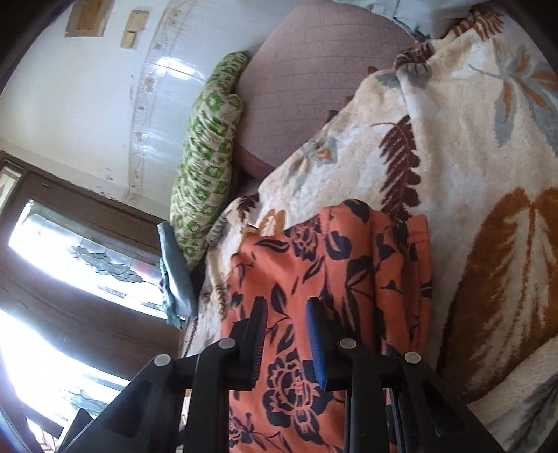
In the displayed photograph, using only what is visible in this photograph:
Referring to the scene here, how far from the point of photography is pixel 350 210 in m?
0.130

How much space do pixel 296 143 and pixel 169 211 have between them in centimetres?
113.2

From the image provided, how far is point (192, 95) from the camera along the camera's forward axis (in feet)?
2.172

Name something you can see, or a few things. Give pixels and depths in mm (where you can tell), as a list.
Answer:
- garment [331, 279]: 119 mm
- cushion [209, 157]: 468 mm
- bright window [79, 254]
- blanket [471, 139]

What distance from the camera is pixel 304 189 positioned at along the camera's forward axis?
0.335m

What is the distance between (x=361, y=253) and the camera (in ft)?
0.385

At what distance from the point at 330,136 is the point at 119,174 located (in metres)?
1.291

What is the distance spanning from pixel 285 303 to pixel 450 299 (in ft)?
0.406

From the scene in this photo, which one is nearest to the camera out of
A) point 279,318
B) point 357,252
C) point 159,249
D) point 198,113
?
point 357,252

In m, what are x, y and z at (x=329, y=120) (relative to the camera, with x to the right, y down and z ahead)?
(0.090, -0.194, 0.351)

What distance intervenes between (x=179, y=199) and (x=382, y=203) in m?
0.569

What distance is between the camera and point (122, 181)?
1086 mm

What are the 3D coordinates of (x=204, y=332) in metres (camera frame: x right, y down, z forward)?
(-0.193, 0.268, 0.480)

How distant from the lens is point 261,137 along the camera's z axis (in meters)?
0.465

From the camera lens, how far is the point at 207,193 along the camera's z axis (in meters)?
0.534

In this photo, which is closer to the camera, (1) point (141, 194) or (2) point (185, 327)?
(2) point (185, 327)

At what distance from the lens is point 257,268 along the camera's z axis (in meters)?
0.190

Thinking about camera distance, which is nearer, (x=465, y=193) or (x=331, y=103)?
(x=465, y=193)
